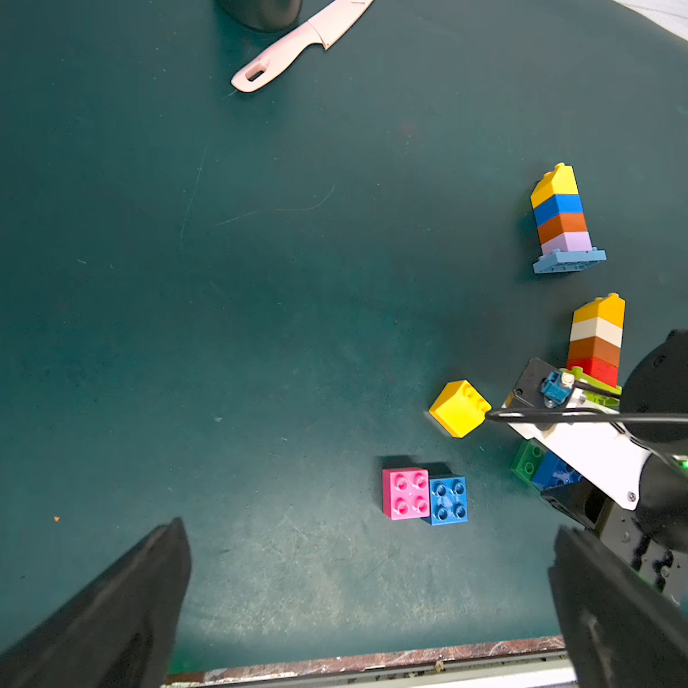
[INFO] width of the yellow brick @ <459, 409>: 37 millimeters
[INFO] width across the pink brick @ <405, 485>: 36 millimeters
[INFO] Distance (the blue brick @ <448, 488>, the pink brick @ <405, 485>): 38 millimeters
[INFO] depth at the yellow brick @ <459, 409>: 306 millimeters
